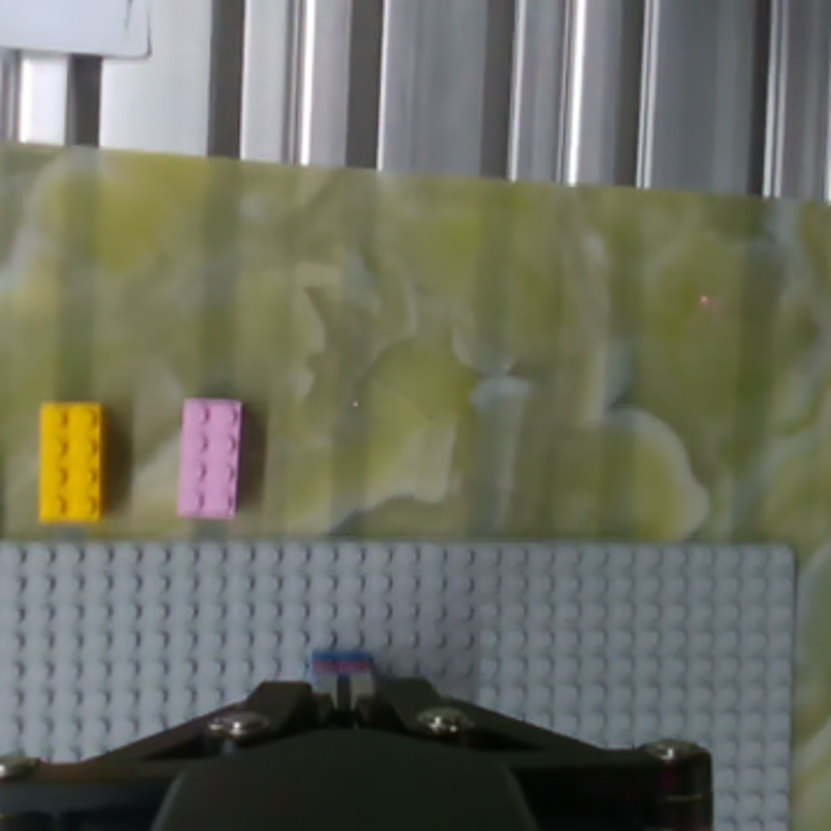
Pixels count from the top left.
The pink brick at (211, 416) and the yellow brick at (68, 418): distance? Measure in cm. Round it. They're about 4cm apart.
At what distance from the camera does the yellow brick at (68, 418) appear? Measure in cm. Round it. That's 29cm.
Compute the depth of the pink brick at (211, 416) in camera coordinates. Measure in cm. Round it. Depth: 29cm.
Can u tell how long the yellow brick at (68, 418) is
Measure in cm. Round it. 3cm or so.
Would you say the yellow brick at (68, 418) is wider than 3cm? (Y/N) N
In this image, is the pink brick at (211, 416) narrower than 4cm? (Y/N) Y
